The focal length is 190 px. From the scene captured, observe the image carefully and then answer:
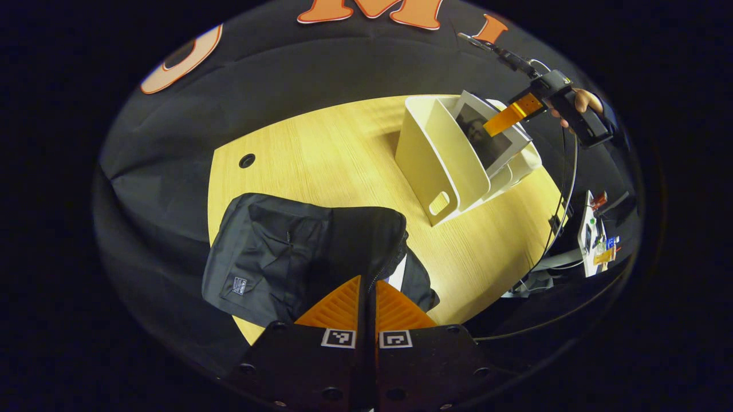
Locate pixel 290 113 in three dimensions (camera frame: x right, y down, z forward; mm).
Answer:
(-234, -346, 463)

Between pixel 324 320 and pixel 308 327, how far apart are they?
0.02 meters

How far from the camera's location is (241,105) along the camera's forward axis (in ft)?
1.10

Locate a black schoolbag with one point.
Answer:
(268,257)

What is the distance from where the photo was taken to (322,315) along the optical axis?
0.284ft

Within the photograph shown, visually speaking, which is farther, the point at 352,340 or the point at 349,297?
the point at 349,297

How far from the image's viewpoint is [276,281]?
0.872ft

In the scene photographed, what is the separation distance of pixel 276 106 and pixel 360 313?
0.58 metres

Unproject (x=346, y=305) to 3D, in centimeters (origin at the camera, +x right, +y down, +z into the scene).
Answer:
(-1.1, 6.7, 9.9)

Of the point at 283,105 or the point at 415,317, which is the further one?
the point at 283,105

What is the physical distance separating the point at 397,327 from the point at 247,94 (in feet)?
1.89

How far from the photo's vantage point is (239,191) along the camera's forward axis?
1.231ft

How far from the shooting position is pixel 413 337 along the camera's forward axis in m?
0.06

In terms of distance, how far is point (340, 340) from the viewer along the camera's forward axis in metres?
0.06

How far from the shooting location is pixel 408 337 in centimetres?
6.3

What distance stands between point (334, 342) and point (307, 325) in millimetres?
24

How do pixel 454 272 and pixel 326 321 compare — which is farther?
pixel 454 272

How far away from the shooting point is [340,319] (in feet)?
0.28
